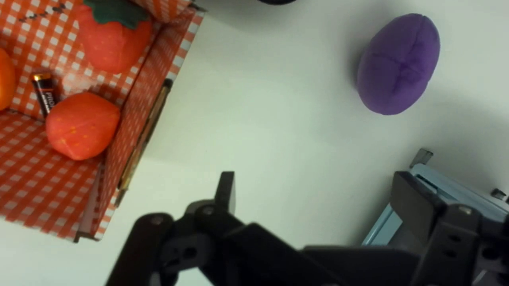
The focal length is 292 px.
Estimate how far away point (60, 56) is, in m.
0.242
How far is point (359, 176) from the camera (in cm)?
33.1
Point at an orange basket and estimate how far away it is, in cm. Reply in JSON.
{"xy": [35, 178], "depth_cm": 21.7}
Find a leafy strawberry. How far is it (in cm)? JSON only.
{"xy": [113, 51], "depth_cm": 20.4}
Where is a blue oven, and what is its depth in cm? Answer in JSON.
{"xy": [385, 228], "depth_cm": 33.6}
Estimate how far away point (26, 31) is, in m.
0.233
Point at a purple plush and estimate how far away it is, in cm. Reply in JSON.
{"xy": [400, 65], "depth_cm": 23.6}
